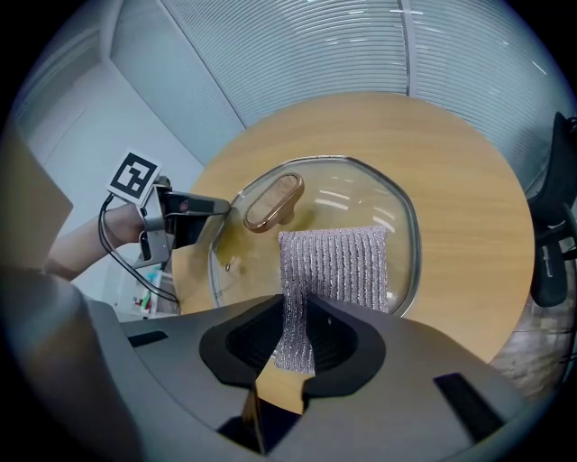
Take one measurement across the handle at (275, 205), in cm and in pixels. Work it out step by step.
True size ~ 7.0 cm
Opposite edges: (251, 230), (302, 179)
Apparent size = sqrt((302 - 251)**2 + (230 - 179)**2) = 72 px
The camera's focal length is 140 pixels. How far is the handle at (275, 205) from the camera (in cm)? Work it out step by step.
Distance from the camera = focal length * true size / apparent size = 140 * 7.0 / 72 = 13.6 cm
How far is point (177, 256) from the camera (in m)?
0.275
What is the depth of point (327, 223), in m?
0.179
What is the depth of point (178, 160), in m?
1.234
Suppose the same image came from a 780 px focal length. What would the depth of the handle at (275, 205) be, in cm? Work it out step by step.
Distance from the camera = focal length * true size / apparent size = 780 * 7.0 / 72 = 75.8 cm
